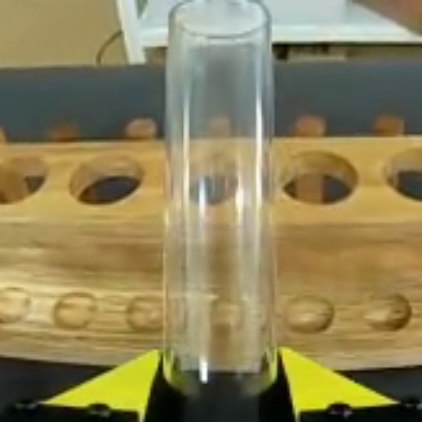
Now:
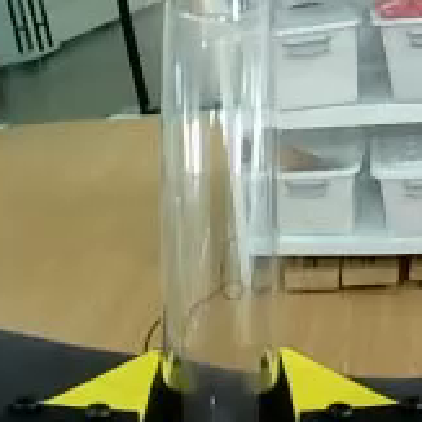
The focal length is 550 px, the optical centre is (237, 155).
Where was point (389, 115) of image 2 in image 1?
out of view
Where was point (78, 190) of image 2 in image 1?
out of view
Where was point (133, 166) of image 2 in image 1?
out of view
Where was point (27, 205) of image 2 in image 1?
out of view
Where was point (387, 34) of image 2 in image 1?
out of view
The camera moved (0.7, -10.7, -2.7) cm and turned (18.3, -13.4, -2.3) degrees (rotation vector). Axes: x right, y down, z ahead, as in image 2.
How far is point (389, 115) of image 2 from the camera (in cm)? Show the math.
Same point in image 1: out of view, so can't triangulate
Depth ≈ 140.7 cm
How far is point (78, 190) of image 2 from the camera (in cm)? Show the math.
Same point in image 1: out of view, so can't triangulate
Depth ≈ 272.6 cm
